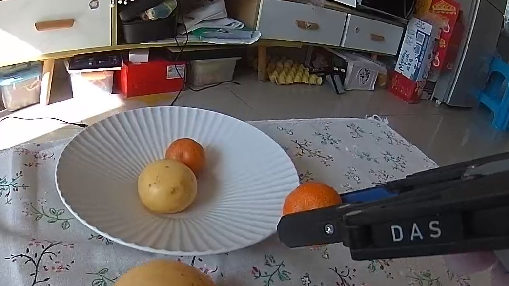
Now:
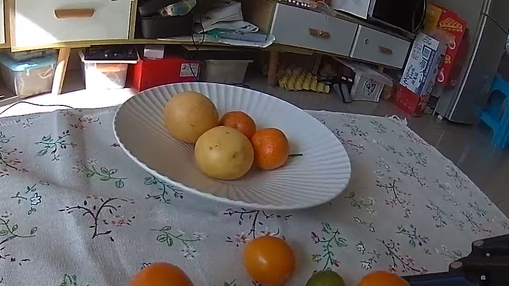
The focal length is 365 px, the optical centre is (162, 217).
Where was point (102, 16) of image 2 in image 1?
[82, 25]
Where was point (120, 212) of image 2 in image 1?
[60, 257]
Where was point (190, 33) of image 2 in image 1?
[173, 35]
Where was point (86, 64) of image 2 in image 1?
[71, 73]
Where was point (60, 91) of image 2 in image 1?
[48, 102]
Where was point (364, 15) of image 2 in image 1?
[353, 3]
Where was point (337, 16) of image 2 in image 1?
[325, 6]
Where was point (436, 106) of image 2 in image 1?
[433, 91]
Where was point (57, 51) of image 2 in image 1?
[42, 63]
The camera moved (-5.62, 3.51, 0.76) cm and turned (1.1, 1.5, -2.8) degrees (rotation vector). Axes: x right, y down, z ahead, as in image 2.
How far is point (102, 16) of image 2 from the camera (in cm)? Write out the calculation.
In image 1: (82, 25)
Lens distortion: too large to triangulate
Depth ≈ 98.7 cm
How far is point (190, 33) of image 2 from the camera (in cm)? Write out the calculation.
In image 1: (173, 35)
Lens distortion: too large to triangulate
Depth ≈ 111.5 cm
